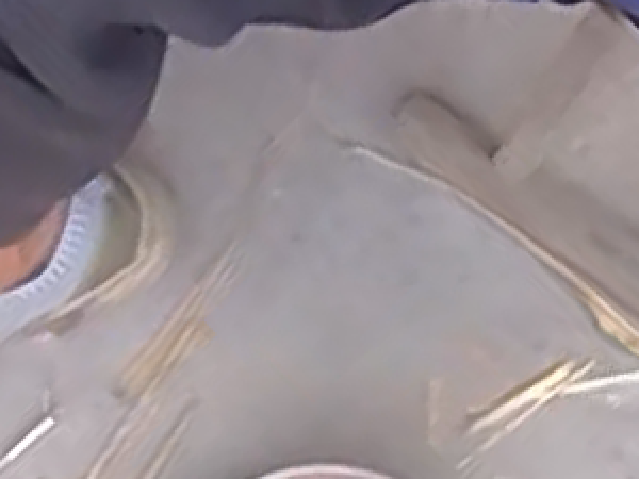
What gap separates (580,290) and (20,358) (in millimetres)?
330

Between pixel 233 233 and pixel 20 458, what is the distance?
0.598 feet

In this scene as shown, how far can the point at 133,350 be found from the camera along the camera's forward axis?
0.876m

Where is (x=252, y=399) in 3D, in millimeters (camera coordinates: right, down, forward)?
(-39, 92, 871)

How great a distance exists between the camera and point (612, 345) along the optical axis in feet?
2.927

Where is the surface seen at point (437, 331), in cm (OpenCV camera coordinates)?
(6.9, 5.4, 89.2)

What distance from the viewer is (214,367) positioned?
876mm

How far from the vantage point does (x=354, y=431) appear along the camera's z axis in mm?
867

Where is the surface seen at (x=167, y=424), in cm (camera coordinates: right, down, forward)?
(-8.8, 10.7, 86.5)

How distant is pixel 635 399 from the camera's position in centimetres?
87.7

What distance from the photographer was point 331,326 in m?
0.890

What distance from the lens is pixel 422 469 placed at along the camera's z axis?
2.830 feet

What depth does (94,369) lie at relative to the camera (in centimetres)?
87.3

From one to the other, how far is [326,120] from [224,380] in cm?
17.4

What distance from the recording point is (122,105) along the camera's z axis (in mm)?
530

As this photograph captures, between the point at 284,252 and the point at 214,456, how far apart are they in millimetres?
130

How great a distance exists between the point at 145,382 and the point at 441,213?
0.669 ft

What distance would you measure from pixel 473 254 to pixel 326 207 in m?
0.092
